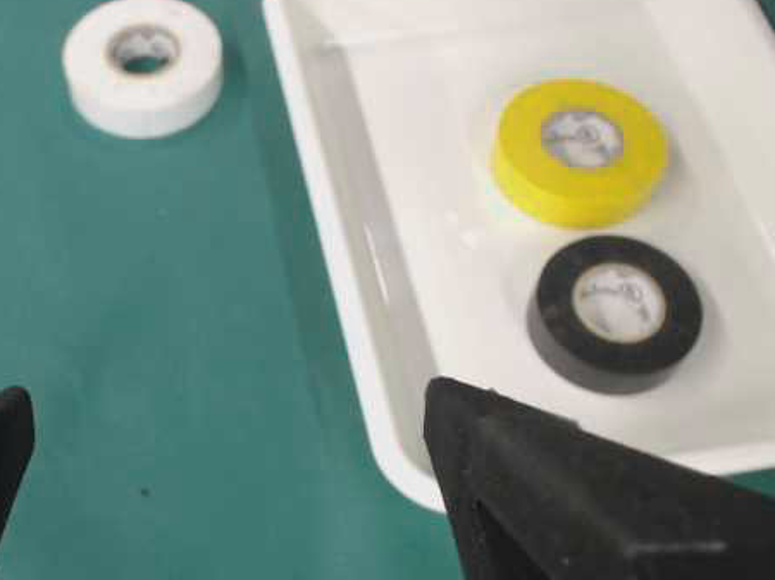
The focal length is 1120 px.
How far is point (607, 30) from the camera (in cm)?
54.9
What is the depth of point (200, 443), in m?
0.442
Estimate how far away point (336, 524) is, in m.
0.424
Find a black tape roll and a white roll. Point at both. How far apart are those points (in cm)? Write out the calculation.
Black tape roll: pixel (613, 312), depth ≈ 45.4 cm
White roll: pixel (143, 54), depth ≈ 54.6 cm
Difference in the image plane ≈ 23.8 cm
Depth difference = 54.6 − 45.4 = 9.2 cm
Straight-line distance = √(difference in the image plane² + depth difference²) = √(23.8² + 9.2²) = 25.5 cm
